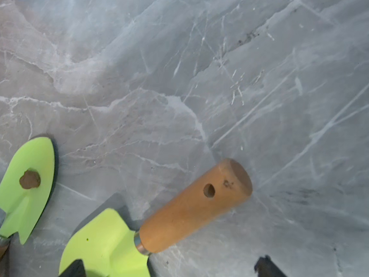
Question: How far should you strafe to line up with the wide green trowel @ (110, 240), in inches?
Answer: 2.0 left

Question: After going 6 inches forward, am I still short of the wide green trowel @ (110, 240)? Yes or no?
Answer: No

